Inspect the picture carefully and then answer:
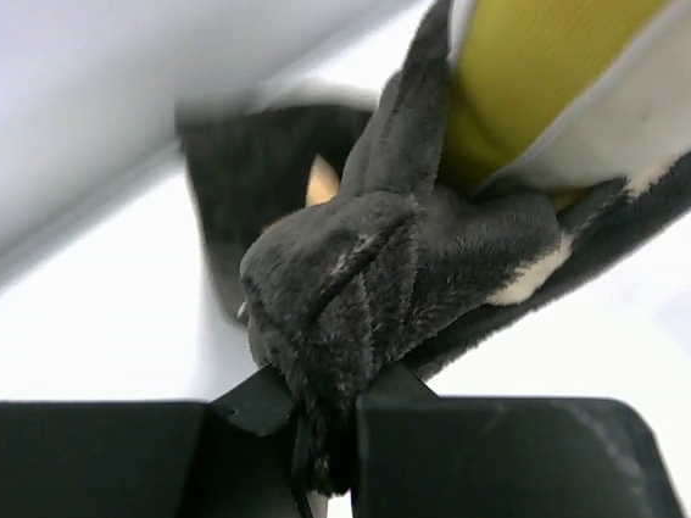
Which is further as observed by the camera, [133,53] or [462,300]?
[133,53]

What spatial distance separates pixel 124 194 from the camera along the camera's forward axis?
0.56 metres

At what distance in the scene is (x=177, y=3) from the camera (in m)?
0.47

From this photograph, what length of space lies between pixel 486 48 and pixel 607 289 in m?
0.51

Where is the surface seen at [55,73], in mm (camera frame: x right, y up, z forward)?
(-262, 167, 439)

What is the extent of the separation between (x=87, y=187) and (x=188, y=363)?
0.24 m

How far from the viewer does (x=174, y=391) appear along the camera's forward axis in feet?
1.62

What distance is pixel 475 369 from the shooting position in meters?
0.51

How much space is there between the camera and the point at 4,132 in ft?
1.47

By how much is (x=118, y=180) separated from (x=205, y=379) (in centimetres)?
26.6

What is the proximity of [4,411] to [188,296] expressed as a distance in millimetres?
511

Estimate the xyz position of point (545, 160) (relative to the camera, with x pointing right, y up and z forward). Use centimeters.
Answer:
(5.5, 2.7, 13.0)

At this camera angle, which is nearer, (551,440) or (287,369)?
(551,440)

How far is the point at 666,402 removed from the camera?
1.670ft

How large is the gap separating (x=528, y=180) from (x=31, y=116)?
0.48m

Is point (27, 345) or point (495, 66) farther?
point (27, 345)

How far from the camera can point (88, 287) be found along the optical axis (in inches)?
20.47

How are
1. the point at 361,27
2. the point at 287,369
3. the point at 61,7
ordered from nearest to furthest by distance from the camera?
the point at 287,369 → the point at 61,7 → the point at 361,27

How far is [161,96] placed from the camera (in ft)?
1.80

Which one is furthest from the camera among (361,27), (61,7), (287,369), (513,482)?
(361,27)

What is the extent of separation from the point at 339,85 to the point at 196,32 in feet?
0.58

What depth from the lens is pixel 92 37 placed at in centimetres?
43.7

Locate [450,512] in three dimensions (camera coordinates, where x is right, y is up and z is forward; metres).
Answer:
(0.007, -0.016, 0.029)
